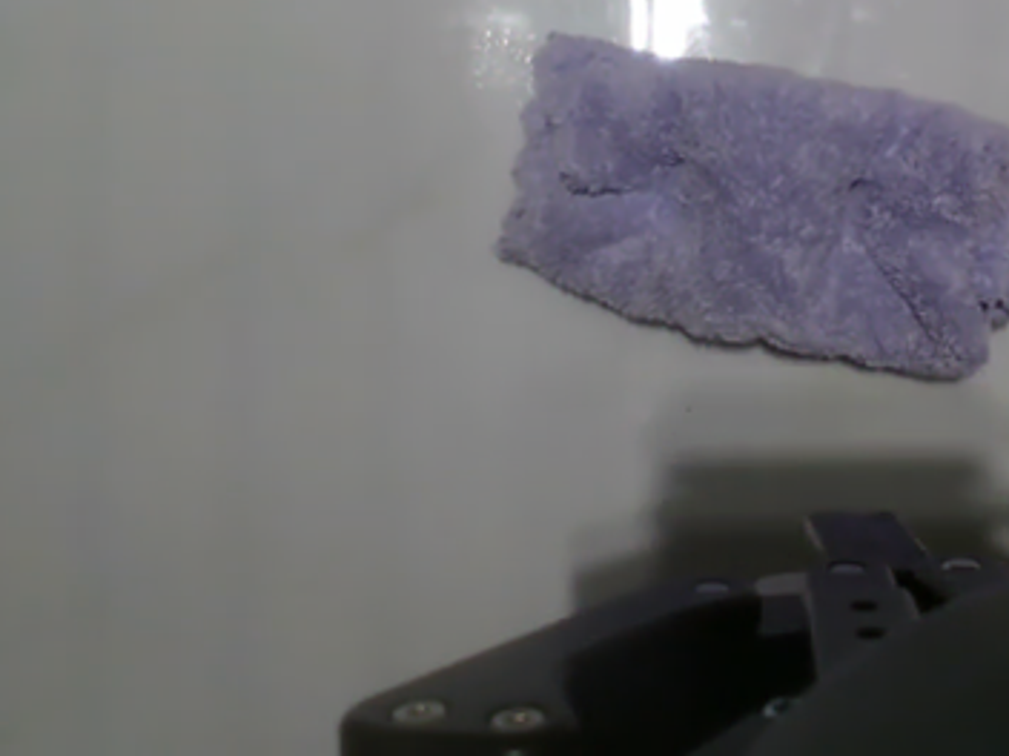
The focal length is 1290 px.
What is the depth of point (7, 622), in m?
0.406
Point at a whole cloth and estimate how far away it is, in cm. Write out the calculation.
Position in the image: (775, 204)
Edges: (752, 345), (797, 74)
Size in the image = √((797 − 752)² + (345 − 74)²) = 275 px
True size ≈ 7.9 cm
Depth = focal length × true size / size in the image = 1290 × 7.9 / 275 = 37.1 cm
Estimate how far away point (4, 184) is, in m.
0.405
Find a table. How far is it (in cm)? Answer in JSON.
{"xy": [47, 156], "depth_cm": 40.5}
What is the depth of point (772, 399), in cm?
39.9
